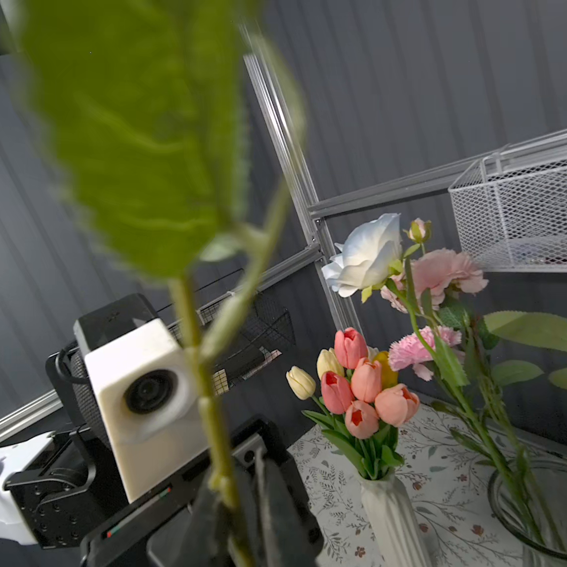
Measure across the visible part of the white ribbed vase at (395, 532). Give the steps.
Real span ≈ 5.8 cm
Edge pixels: (376, 539), (418, 525)
Apparent span = √((418 - 376)² + (539 - 525)²) = 44 px
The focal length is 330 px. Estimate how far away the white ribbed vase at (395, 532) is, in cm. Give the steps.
Depth = focal length × real span / apparent span = 330 × 5.8 / 44 = 43.5 cm
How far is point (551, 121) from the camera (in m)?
0.404
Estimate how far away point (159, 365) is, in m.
0.115
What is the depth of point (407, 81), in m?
0.526
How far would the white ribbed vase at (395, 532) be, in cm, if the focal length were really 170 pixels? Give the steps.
Depth = focal length × real span / apparent span = 170 × 5.8 / 44 = 22.4 cm
